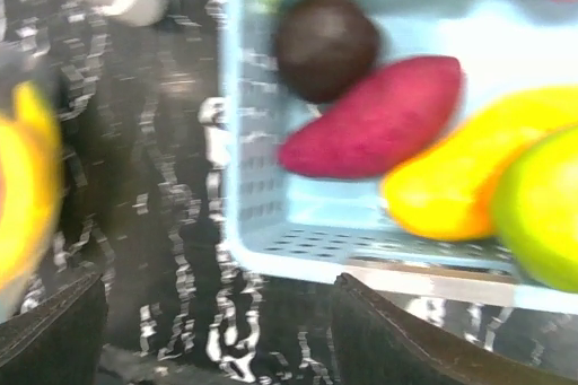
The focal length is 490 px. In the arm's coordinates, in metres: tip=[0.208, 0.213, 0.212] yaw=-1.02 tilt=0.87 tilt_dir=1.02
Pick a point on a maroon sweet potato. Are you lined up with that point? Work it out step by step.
Maroon sweet potato: pixel (390, 115)
Where the gripper would land if lowered vertically: (356, 216)
Offset right in the image ≈ 0.026 m
Offset up in the image ≈ 0.061 m
Image right, in the arm's axes = (cos(yaw), sin(yaw)) = (cos(-1.02), sin(-1.02)) = (0.523, -0.852)
Image up, in the arm's axes = (-sin(yaw), cos(yaw)) = (0.852, 0.523)
Move = offset right × image right + offset up × image up = 0.026 × (0.523, -0.852) + 0.061 × (0.852, 0.523) = (0.066, 0.010) m
New position = tip + move = (0.208, 0.213) + (0.066, 0.010) = (0.274, 0.223) m
Distance to move = √(0.066² + 0.010²) = 0.067 m
Lined up (within 0.02 m)? 0.067 ≥ 0.02, so no
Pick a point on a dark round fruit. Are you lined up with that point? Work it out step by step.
Dark round fruit: pixel (326, 44)
Where the gripper would land if lowered vertically: (356, 216)
Offset right in the image ≈ -0.008 m
Offset up in the image ≈ 0.100 m
Image right, in the arm's axes = (cos(yaw), sin(yaw)) = (cos(-1.02), sin(-1.02)) = (0.523, -0.852)
Image up, in the arm's axes = (-sin(yaw), cos(yaw)) = (0.852, 0.523)
Move = offset right × image right + offset up × image up = -0.008 × (0.523, -0.852) + 0.100 × (0.852, 0.523) = (0.081, 0.059) m
New position = tip + move = (0.208, 0.213) + (0.081, 0.059) = (0.289, 0.272) m
Distance to move = √(0.081² + 0.059²) = 0.100 m
Lined up (within 0.02 m)? 0.100 ≥ 0.02, so no
